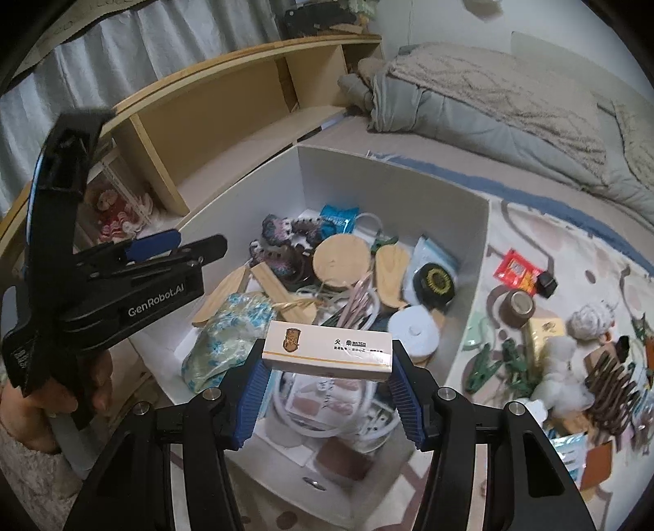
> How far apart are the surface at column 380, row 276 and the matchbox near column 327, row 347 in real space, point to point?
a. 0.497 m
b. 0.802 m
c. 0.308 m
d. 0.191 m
d
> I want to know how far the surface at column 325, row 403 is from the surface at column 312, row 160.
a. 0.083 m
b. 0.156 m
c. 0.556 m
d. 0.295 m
d
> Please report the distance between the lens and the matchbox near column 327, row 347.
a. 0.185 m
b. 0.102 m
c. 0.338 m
b
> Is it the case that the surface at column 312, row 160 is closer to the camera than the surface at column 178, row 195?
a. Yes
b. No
a
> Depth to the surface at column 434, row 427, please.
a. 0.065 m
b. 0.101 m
a
